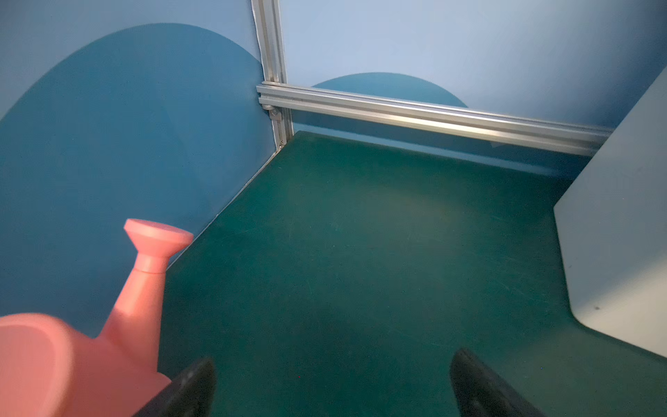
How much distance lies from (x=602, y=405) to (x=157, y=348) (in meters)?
0.36

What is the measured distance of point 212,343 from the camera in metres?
0.22

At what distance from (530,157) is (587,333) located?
10.28 inches

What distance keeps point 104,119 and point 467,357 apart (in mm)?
345

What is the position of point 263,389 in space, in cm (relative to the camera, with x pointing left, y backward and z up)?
(5.7, -19.9, -13.4)

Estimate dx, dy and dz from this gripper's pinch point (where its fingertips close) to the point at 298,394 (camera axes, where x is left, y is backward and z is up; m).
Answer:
(0.026, -0.103, -0.085)

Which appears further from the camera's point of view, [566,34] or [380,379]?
[566,34]

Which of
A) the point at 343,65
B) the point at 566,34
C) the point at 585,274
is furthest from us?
the point at 343,65

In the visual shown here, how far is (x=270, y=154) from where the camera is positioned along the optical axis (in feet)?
1.57

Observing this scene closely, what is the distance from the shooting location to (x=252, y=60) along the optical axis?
1.318ft

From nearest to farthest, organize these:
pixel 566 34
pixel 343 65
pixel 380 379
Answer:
pixel 380 379
pixel 566 34
pixel 343 65

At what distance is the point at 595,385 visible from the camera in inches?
7.89

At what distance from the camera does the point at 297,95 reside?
410 mm

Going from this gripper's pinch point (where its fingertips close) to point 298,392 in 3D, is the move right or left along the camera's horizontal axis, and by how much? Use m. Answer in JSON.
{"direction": "left", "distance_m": 0.026}

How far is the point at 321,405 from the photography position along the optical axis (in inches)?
7.56

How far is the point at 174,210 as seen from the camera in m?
0.31

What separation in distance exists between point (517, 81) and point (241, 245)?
0.45m

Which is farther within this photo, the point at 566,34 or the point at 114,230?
the point at 566,34

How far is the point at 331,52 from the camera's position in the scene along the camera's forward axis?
39.8cm

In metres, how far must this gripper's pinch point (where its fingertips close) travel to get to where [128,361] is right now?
0.15

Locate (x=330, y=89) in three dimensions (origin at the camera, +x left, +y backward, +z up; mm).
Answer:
(-1, -438, 232)

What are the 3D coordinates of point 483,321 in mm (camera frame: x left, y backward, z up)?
(-155, -235, -94)

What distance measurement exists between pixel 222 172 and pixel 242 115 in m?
0.10

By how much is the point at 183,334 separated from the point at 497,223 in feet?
1.30

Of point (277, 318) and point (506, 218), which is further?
point (506, 218)

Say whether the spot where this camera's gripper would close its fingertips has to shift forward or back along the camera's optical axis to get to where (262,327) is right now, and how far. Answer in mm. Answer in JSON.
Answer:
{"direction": "forward", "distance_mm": 138}

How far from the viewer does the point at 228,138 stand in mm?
381
